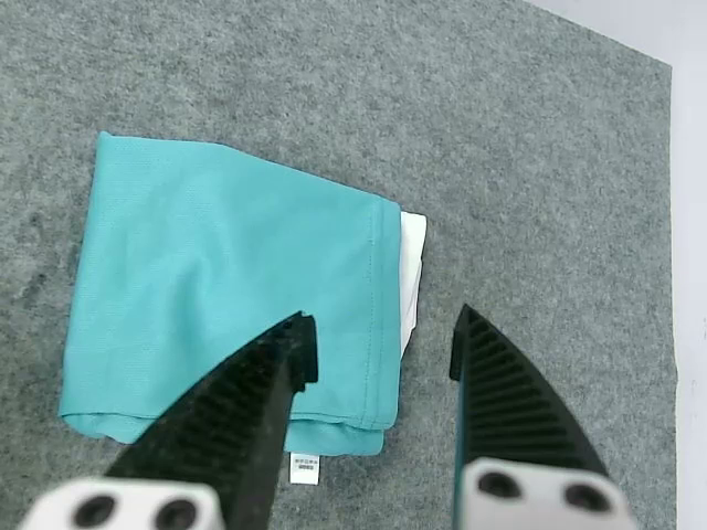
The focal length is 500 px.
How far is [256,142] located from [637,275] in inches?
12.97

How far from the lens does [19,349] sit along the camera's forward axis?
256mm

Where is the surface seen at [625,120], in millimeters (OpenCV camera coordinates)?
(245, -122, 443)

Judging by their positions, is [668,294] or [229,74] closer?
[229,74]

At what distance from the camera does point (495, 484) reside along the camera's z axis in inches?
3.05

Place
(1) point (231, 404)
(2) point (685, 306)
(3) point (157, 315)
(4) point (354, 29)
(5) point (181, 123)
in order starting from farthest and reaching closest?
1. (2) point (685, 306)
2. (4) point (354, 29)
3. (5) point (181, 123)
4. (3) point (157, 315)
5. (1) point (231, 404)

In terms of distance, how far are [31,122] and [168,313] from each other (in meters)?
0.134

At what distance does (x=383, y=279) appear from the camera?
0.278 meters

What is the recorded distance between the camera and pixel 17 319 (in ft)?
0.846

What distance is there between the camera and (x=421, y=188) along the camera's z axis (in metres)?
0.359

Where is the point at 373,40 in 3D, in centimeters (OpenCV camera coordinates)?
(1.9, -15.7, 36.1)

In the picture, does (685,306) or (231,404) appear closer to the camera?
(231,404)

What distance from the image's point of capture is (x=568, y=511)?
0.071 meters

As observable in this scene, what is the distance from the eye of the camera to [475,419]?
0.309ft

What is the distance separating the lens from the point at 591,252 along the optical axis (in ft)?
1.336

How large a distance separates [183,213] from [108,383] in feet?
0.287

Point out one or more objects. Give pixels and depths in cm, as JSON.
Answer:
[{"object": "white shirt", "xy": [411, 264], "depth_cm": 31.7}, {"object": "folded teal shirt", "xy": [221, 275], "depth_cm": 25.4}]

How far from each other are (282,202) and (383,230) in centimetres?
6.0
